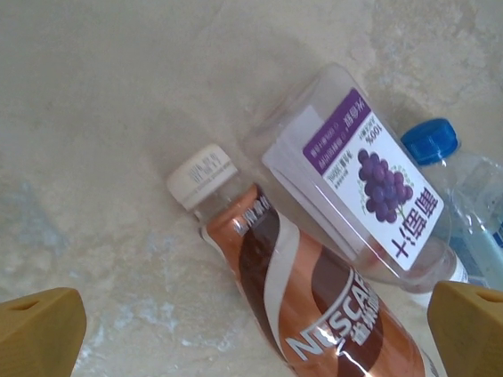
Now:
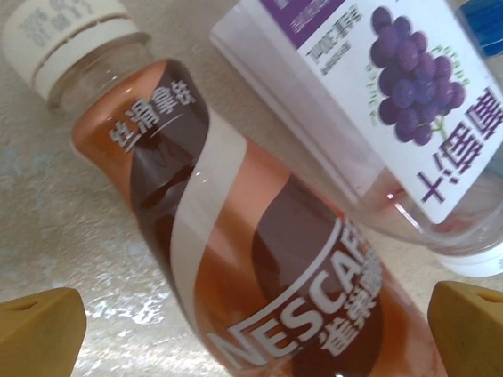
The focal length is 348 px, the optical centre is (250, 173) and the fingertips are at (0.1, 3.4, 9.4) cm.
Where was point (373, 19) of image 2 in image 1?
[359, 155]
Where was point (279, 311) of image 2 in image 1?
[328, 319]
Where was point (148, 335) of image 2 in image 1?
[227, 359]
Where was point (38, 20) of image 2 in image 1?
[197, 169]
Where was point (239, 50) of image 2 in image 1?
[289, 175]
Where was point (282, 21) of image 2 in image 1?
[314, 162]
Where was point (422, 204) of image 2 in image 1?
[396, 259]
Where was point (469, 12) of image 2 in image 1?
[410, 139]
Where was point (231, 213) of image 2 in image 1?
[296, 270]
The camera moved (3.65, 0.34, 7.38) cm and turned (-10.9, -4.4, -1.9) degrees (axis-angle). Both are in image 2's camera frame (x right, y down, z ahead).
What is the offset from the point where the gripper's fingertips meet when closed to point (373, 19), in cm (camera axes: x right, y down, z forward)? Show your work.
In image 1: (359, 155)
Lens distortion: small
Corrected for the turn = (359, 155) rotated by (10.9, 4.4, 1.9) degrees = (394, 90)
Disparity in y = 90 - 19 = 71 px
Pixels from centre = 90 - 173 = -83 px
Depth = (focal length * move down - pixels from centre * move ahead) / disparity = (348 * 0.34 - (-83) * 7.38) / 71 = (118.32 - (-612.54)) / 71 = 730.86 / 71 = 10.3 cm
Right of the camera = (x - centre x) * depth / focal length = (373 - 250) * 10.3 / 348 = 3.6 cm
Down from the camera = (y - centre y) * depth / focal length = (19 - 173) * 10.3 / 348 = -4.6 cm
From the fingertips = (right, down, depth) - fingertips = (3.6, -4.6, 10.3) - (0.1, 3.4, 9.4) = (3.5, -8.0, 0.9) cm
If I closed now, would that point be between the fingertips? no
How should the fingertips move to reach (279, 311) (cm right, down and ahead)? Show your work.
In image 1: (328, 319)
Lens distortion: small
Corrected for the turn = (328, 319) rotated by (10.9, 4.4, 1.9) degrees = (347, 251)
Disparity in x = 347 - 279 = 68 px
Pixels from centre = 347 - 250 = 97 px
Depth = (focal length * move right - pixels from centre * move ahead) / disparity = (348 * 3.65 - 97 * 7.38) / 68 = (1270.2 - 715.86) / 68 = 554.34 / 68 = 8.2 cm
Right of the camera = (x - centre x) * depth / focal length = (279 - 250) * 8.2 / 348 = 0.7 cm
Down from the camera = (y - centre y) * depth / focal length = (311 - 173) * 8.2 / 348 = 3.3 cm
From the fingertips = (right, down, depth) - fingertips = (0.7, 3.3, 8.2) - (0.1, 3.4, 9.4) = (0.6, -0.1, -1.2) cm
If I closed now, would that point be between the fingertips? yes
